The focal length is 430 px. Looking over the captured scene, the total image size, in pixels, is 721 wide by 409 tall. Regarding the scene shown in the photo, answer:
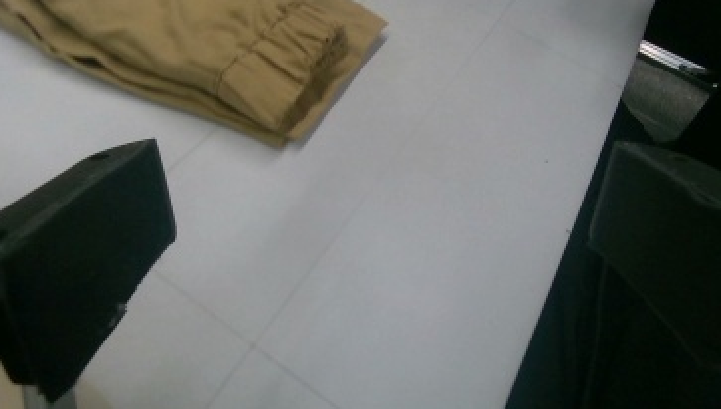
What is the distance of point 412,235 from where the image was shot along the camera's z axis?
23.1 cm

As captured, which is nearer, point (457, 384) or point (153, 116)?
point (457, 384)

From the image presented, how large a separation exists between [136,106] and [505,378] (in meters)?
0.24

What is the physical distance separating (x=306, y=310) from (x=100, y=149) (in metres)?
0.14

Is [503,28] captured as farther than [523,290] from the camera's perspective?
Yes

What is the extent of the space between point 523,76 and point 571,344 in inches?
7.36

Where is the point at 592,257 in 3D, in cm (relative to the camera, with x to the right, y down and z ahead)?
(13.0, 3.0, 24.6)

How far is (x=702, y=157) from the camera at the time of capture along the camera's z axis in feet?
1.47

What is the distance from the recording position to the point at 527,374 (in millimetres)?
208

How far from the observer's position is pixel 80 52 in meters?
0.24

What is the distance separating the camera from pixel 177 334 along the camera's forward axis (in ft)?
0.61

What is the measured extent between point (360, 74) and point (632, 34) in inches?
9.92

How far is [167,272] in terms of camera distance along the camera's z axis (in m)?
0.20

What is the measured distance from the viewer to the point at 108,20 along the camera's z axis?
232 mm

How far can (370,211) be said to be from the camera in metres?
0.23

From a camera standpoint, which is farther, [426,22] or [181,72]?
[426,22]

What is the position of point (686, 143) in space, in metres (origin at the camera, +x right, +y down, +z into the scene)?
(0.343, -0.064, 0.459)
